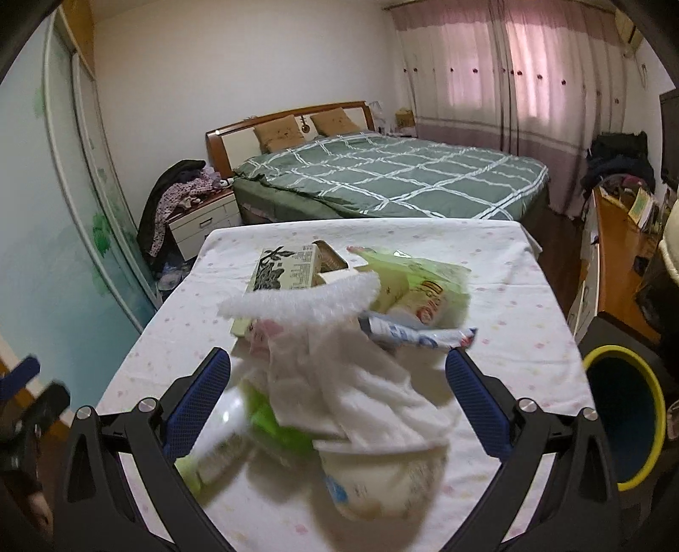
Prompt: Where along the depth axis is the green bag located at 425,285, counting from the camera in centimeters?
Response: 26 cm

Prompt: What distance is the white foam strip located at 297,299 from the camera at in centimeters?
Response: 21 cm

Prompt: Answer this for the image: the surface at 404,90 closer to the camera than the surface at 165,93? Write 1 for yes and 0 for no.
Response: 0

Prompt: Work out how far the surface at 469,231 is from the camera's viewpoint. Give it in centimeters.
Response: 39 cm

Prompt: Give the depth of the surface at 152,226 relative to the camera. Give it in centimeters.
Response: 166 cm

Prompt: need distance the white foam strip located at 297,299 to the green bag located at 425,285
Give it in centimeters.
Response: 14 cm

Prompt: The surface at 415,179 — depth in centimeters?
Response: 123 cm

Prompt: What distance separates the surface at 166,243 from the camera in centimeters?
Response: 173 cm

